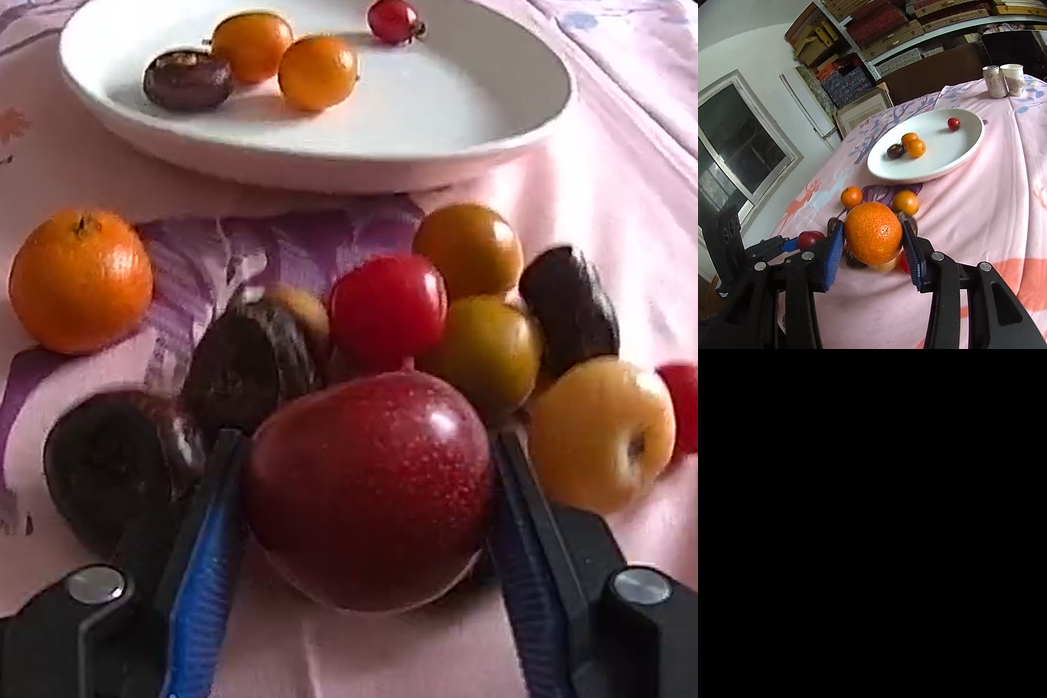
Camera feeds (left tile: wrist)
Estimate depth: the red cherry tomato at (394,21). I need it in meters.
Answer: About 0.400 meters from the camera.
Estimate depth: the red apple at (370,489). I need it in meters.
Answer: About 0.101 meters from the camera.
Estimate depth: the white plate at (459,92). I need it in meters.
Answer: About 0.375 meters from the camera.
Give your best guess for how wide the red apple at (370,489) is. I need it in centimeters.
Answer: I'd say 3.9 centimeters.
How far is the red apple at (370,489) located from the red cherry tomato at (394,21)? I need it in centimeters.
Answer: Close to 34.9 centimeters.
